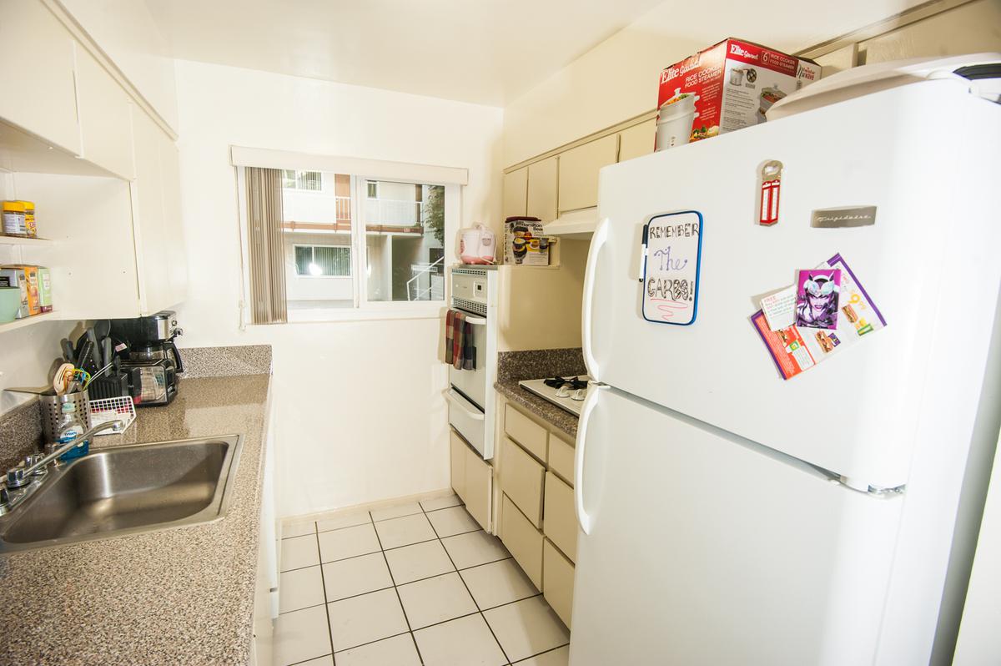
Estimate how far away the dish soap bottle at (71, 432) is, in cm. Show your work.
Endpoints: (65, 402), (75, 458)
Actual span ≈ 18.7 cm
Span in the image = √((75 − 65)² + (458 − 402)²) = 57 px
Focal length ≈ 460 px
Depth = focal length × actual span ÷ span in the image = 460 × 18.7 ÷ 57 = 150.9 cm
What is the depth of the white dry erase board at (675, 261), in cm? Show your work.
Endpoints: (674, 212), (666, 324)
Actual span ≈ 23.8 cm
Span in the image = √((674 − 666)² + (324 − 212)²) = 112 px
Depth = focal length × actual span ÷ span in the image = 460 × 23.8 ÷ 112 = 97.8 cm
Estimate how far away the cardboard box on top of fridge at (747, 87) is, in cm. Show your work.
Endpoints: (658, 108), (819, 65)
Actual span ≈ 40.9 cm
Span in the image = √((819 − 658)² + (108 − 65)²) = 167 px
Depth = focal length × actual span ÷ span in the image = 460 × 40.9 ÷ 167 = 112.7 cm
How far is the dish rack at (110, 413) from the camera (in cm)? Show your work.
Endpoints: (89, 415), (136, 415)
Actual span ≈ 18.1 cm
Span in the image = 136 − 89 = 47 px
Depth = focal length × actual span ÷ span in the image = 460 × 18.1 ÷ 47 = 177.1 cm
